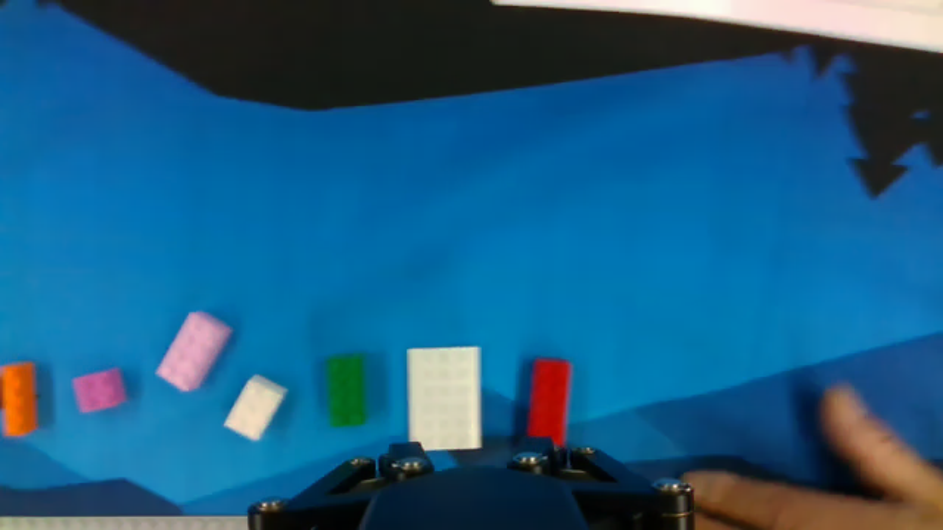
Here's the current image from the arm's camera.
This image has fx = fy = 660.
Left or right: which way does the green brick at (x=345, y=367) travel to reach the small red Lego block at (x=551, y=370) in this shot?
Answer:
right
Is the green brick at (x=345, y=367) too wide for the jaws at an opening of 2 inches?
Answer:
no
